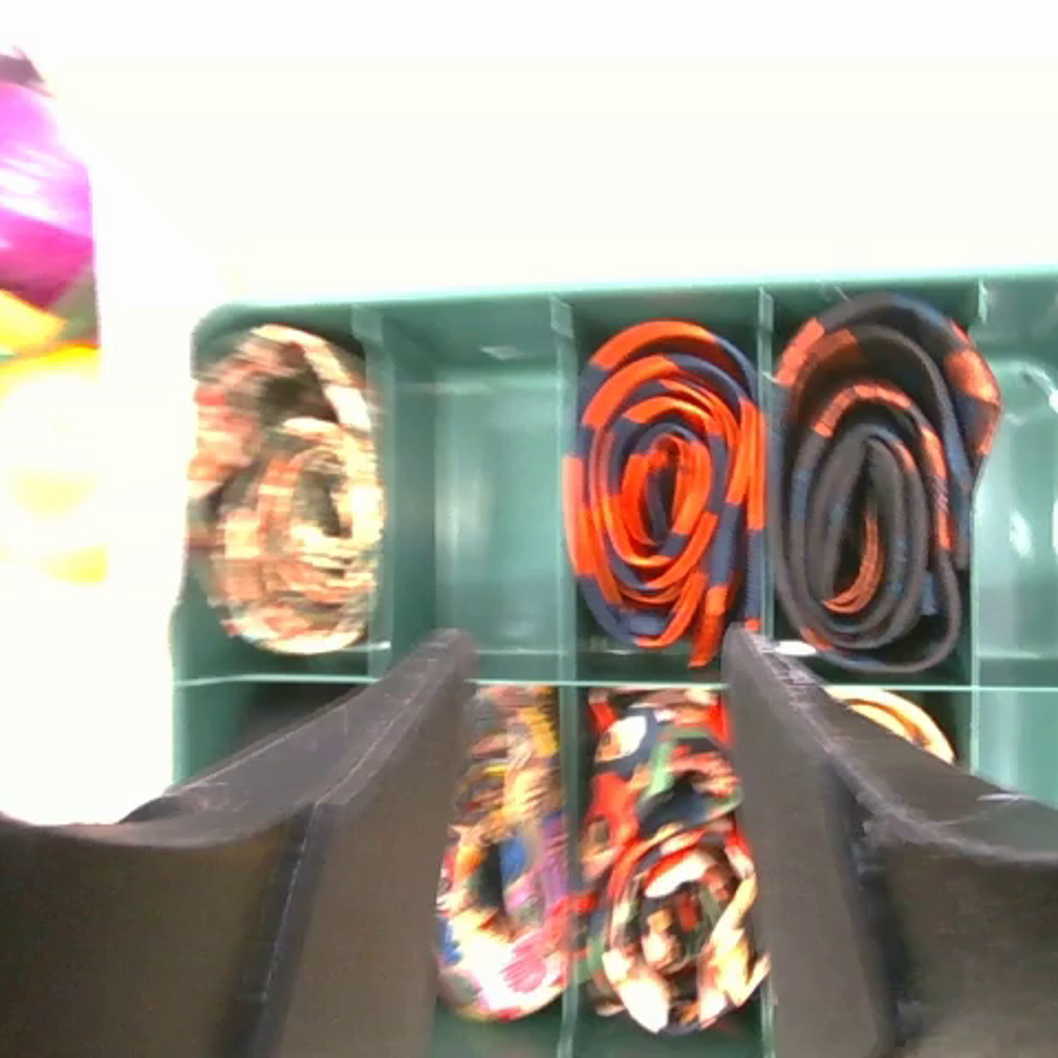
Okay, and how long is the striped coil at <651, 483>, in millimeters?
I'd put the striped coil at <651, 483> at 99 millimeters.

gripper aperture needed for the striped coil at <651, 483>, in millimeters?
Probably around 60 millimeters.

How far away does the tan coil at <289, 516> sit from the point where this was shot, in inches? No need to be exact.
Roughly 11 inches from the viewpoint.

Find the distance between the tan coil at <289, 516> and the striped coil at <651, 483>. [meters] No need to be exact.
It's about 0.12 meters.

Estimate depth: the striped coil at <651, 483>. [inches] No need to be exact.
That's 11 inches.

